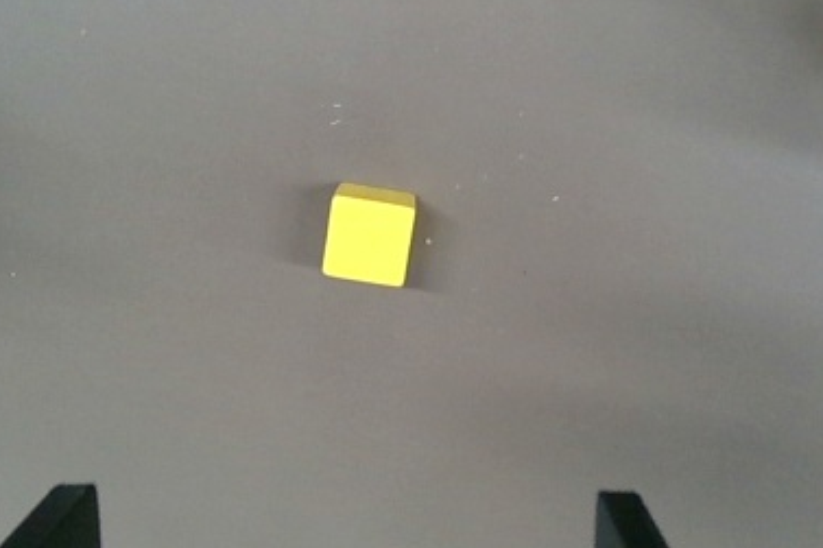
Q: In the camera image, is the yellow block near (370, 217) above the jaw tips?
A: Yes.
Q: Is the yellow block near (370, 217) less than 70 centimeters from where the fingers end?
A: Yes.
